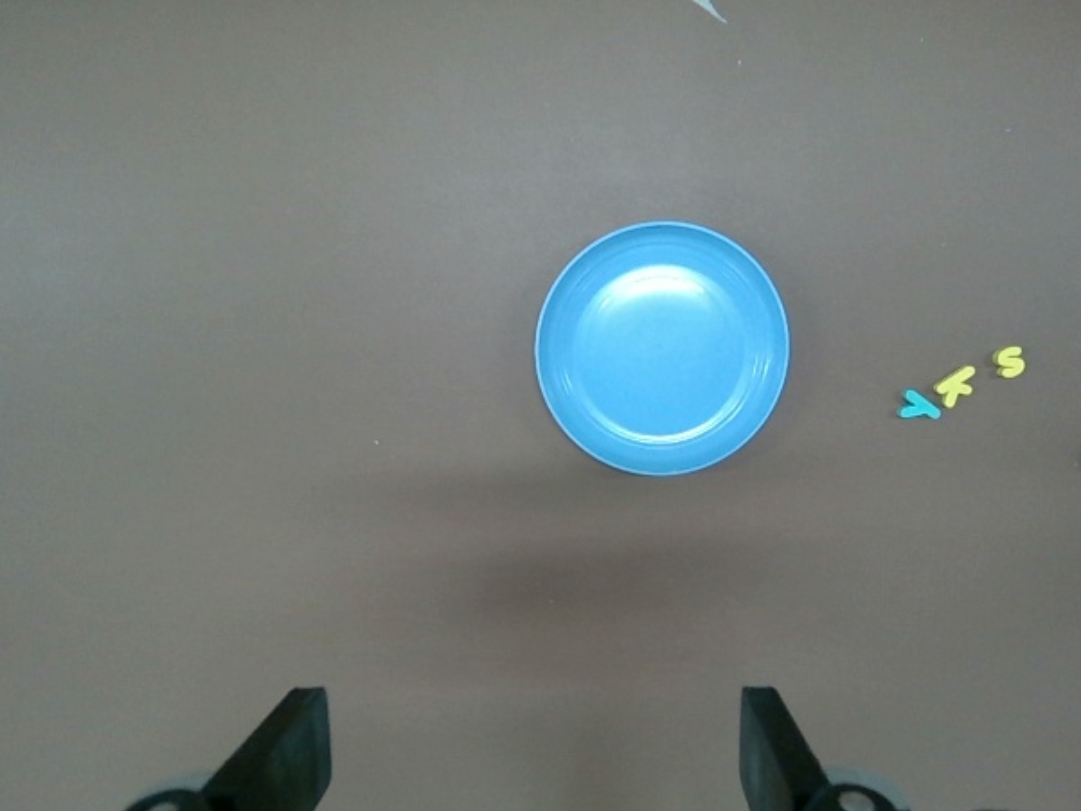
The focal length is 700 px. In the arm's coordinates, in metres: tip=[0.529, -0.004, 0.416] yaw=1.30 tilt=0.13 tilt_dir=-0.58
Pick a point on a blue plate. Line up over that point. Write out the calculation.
Blue plate: at (661, 333)
Spot straight below the gripper: (587, 410)
Error right in the picture ≈ 0.060 m
Error up in the picture ≈ 0.060 m
Picture right, in the arm's axes = (cos(yaw), sin(yaw)) = (cos(1.30), sin(1.30)) = (0.267, 0.964)
Picture up, in the arm's axes = (-sin(yaw), cos(yaw)) = (-0.964, 0.267)
Move = error right × picture right + error up × picture up = 0.060 × (0.267, 0.964) + 0.060 × (-0.964, 0.267) = (-0.042, 0.074) m
Goal = tip + move = (0.529, -0.004) + (-0.042, 0.074) = (0.487, 0.070) m
Distance to move = √((-0.042)² + 0.074²) = 0.085 m
Lined up to begin with (within 0.02 m)? 0.085 ≥ 0.02, so no
